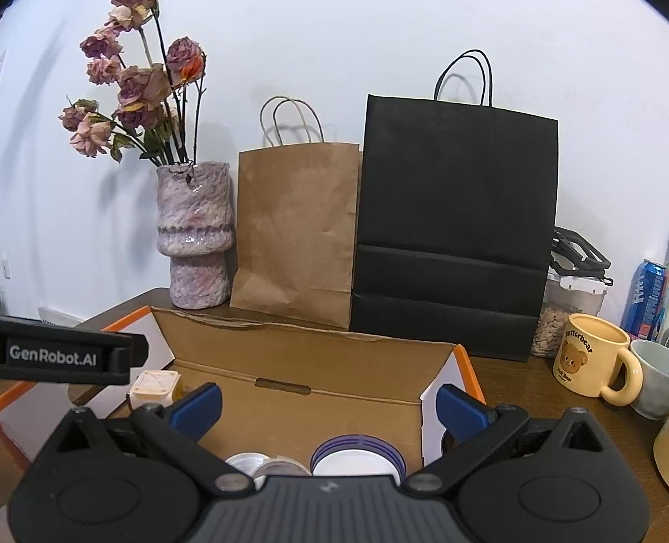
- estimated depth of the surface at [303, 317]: 19 in.
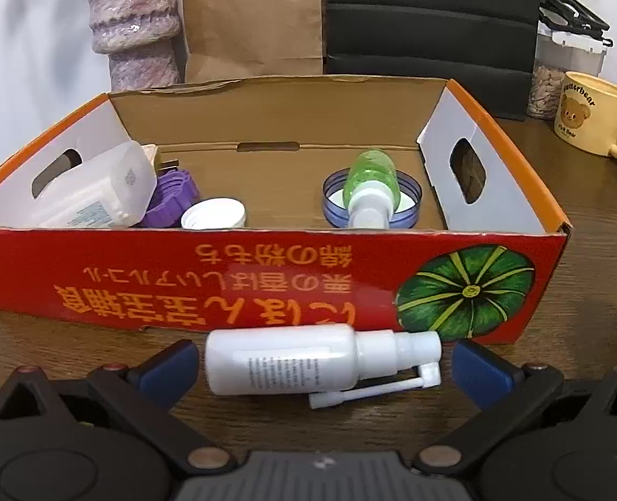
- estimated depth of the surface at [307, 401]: 6 in.
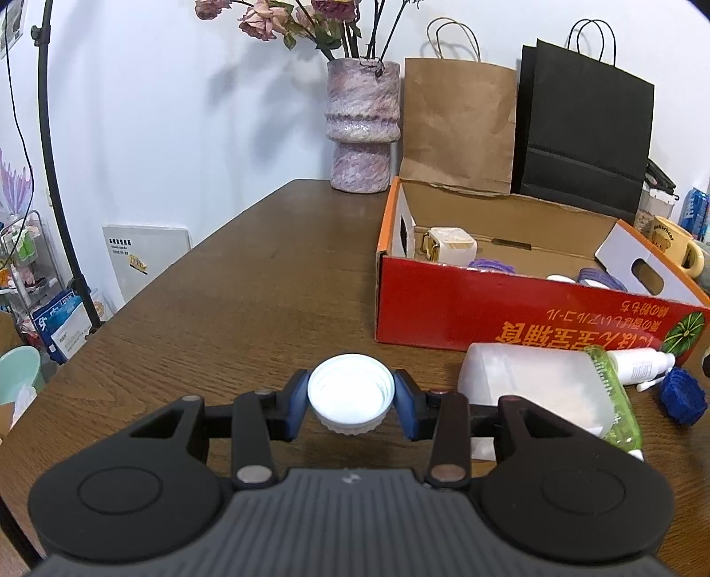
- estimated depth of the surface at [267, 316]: 10 in.
